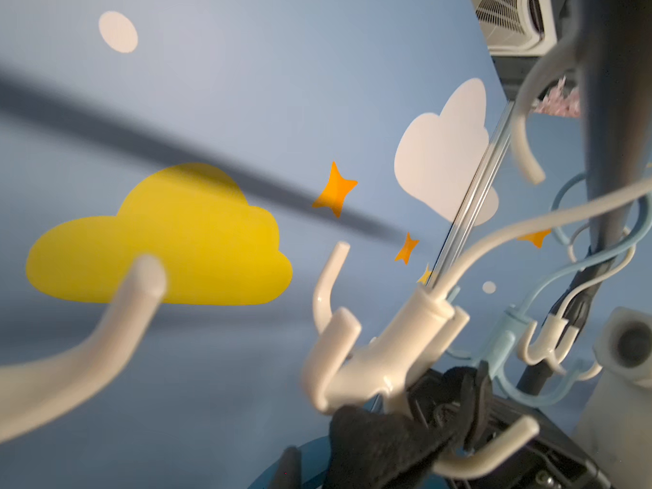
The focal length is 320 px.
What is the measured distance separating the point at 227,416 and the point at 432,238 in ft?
1.590

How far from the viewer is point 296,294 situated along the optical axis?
428 millimetres

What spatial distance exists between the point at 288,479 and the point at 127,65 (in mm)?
248

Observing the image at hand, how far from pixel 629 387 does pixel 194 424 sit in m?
0.413

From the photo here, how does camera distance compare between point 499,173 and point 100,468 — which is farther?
point 499,173

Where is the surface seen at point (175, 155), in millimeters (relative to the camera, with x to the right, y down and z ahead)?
(-119, -65, 259)

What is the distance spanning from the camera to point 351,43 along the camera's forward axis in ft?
1.115

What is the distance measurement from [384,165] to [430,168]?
138 mm

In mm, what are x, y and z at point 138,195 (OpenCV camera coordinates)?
(-144, -34, 251)

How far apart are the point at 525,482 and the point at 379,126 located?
0.367 m

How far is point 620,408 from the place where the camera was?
0.553 feet

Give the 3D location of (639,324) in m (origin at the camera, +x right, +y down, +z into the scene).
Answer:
(0.158, 0.038, 0.160)

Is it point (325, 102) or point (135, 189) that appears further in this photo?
point (325, 102)

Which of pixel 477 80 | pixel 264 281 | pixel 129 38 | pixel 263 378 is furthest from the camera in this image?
pixel 477 80

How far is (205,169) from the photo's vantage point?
0.920 feet

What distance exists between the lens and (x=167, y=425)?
14.04 inches

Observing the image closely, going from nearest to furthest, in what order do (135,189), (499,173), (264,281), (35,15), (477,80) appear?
(35,15)
(135,189)
(264,281)
(477,80)
(499,173)

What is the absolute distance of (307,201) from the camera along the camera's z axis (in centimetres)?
37.9

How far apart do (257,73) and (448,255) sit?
0.581 metres

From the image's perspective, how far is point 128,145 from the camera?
23.4 centimetres

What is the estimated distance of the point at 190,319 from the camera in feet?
1.075

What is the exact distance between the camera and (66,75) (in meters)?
0.199

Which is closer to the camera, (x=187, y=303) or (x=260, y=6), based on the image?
(x=260, y=6)
